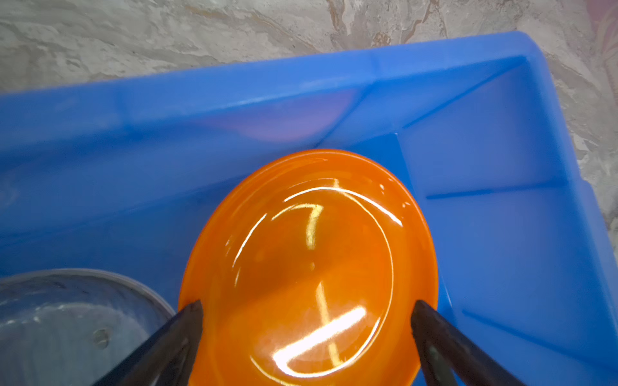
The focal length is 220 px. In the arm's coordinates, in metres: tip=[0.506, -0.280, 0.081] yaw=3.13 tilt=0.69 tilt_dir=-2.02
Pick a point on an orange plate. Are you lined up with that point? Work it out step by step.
Orange plate: pixel (310, 267)
Where the gripper would land if lowered vertically: (292, 295)
Offset right in the picture ≈ 0.011 m
Offset up in the picture ≈ 0.013 m
Picture right, in the arm's axes = (cos(yaw), sin(yaw)) = (cos(3.13), sin(3.13)) = (-1.000, 0.012)
Picture up, in the arm's axes = (-sin(yaw), cos(yaw)) = (-0.012, -1.000)
Move = offset right * picture right + offset up * picture up = 0.011 * (-1.000, 0.012) + 0.013 * (-0.012, -1.000) = (-0.011, -0.013) m
New position = tip + move = (0.506, -0.280) + (-0.011, -0.013) = (0.495, -0.293) m
Length of the move = sqrt((-0.011)^2 + (-0.013)^2) = 0.017 m
Lined up (within 0.02 m)? 0.017 < 0.02, so yes
